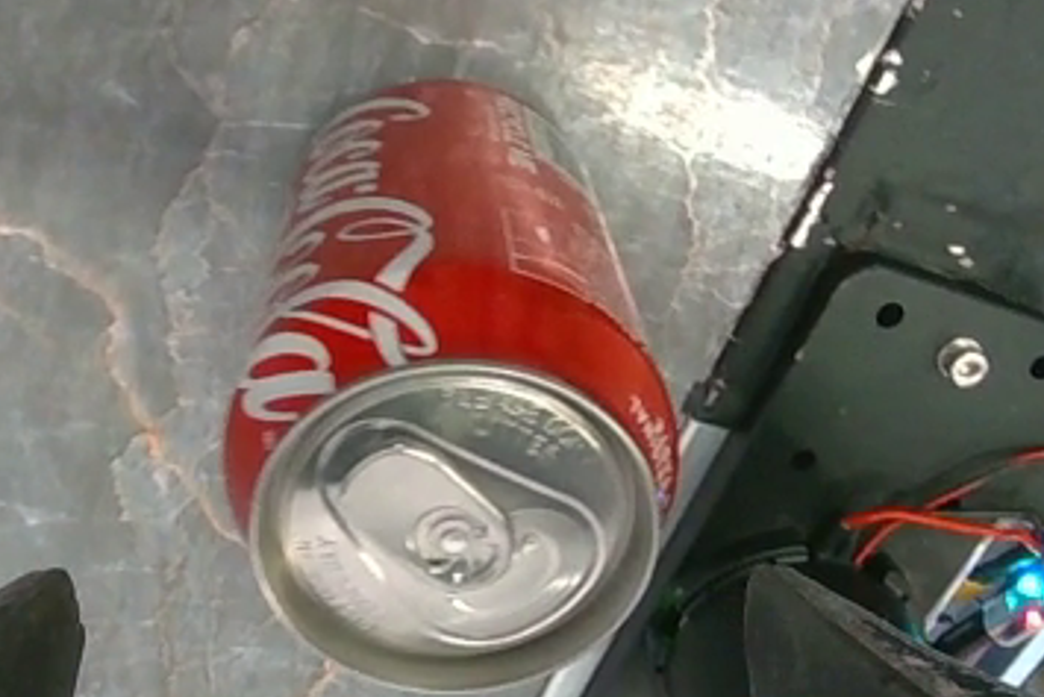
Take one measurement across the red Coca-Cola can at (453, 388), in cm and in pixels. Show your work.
Physical size ≈ 5.8 cm
Edges: (260, 331), (674, 455)
Size in the image = √((674 - 260)² + (455 - 331)²) = 432 px
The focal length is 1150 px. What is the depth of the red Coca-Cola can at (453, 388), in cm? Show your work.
Depth = focal length · physical size / size in the image = 1150 · 5.8 / 432 = 15.4 cm
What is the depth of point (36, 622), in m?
0.13
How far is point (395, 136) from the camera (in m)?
0.20
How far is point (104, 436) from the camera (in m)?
0.28
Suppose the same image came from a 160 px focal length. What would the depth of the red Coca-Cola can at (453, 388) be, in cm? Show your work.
Depth = focal length · physical size / size in the image = 160 · 5.8 / 432 = 2.1 cm
